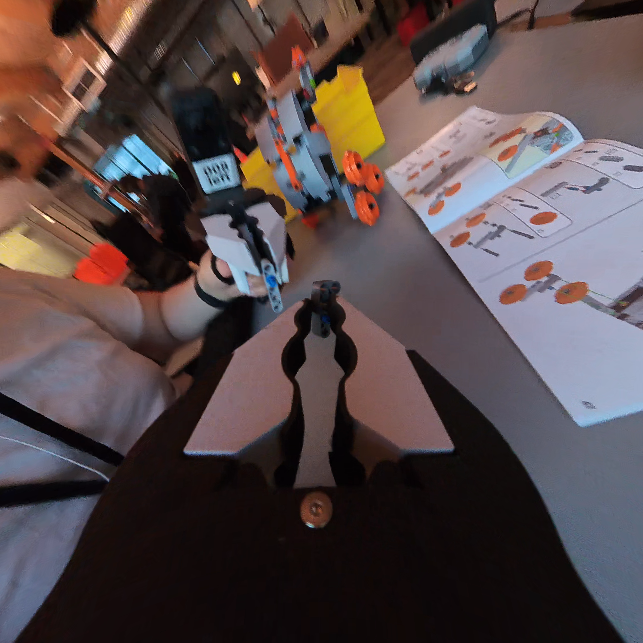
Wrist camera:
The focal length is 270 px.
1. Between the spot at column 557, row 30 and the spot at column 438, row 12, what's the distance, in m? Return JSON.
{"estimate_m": 4.336}
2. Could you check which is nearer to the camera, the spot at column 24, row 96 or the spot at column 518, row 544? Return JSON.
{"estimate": "spot at column 518, row 544"}
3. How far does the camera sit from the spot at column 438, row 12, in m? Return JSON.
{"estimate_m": 3.074}
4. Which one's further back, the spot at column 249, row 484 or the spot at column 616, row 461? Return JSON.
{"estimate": "spot at column 616, row 461"}
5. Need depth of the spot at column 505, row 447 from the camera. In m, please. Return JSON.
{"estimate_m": 0.065}
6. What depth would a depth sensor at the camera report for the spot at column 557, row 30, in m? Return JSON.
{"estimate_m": 0.319}
